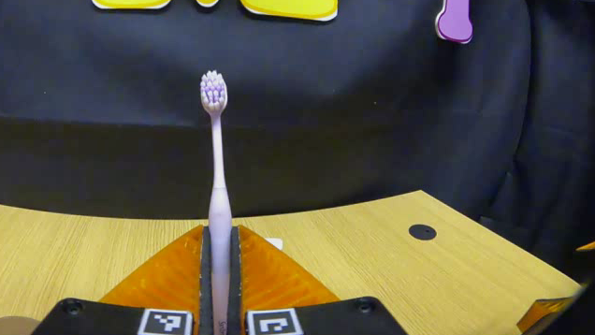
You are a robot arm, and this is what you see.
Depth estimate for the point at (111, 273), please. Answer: 30.2cm
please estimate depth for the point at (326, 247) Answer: 46.4cm
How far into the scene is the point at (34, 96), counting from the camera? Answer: 27.1cm
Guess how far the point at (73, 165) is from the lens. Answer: 34.2cm
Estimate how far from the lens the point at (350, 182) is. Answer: 57.0cm
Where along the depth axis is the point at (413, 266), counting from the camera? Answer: 43.5cm
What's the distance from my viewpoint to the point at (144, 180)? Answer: 39.9cm
